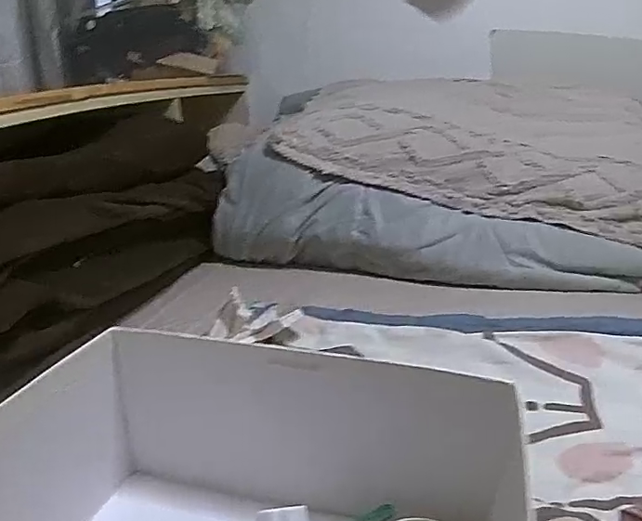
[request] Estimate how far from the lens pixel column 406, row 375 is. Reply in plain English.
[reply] Seen from the camera, pixel column 406, row 375 lies at a depth of 31.1 cm.
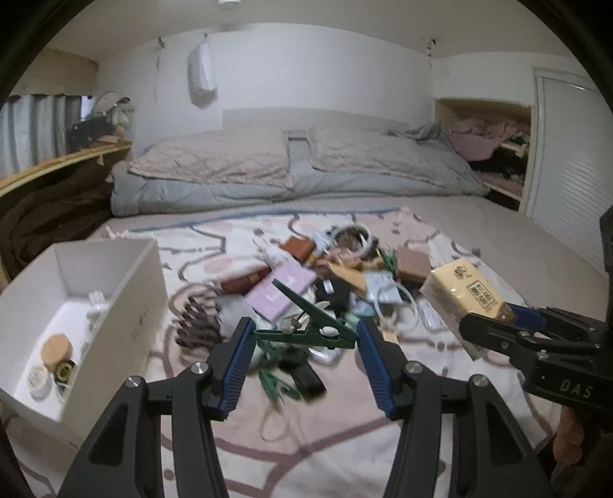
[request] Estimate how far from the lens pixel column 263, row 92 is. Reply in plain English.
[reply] Seen from the camera, pixel column 263, row 92 lies at a depth of 100.7 cm.
